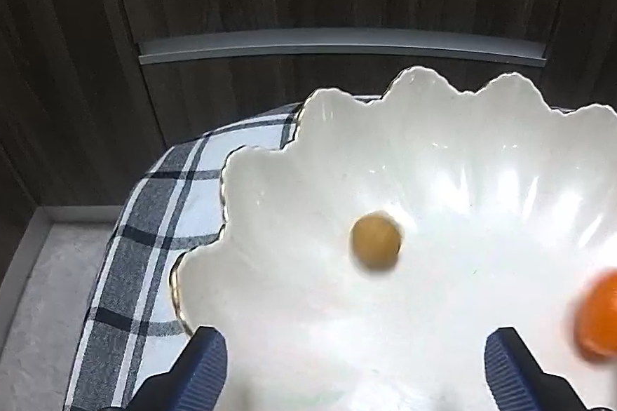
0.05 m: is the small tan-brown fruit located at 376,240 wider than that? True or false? false
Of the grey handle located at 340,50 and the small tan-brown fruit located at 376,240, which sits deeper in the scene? the grey handle
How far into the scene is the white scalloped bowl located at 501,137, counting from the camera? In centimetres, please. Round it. roughly 25 cm
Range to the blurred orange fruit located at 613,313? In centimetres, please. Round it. roughly 18 cm
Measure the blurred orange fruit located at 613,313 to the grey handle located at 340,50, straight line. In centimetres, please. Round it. roughly 47 cm
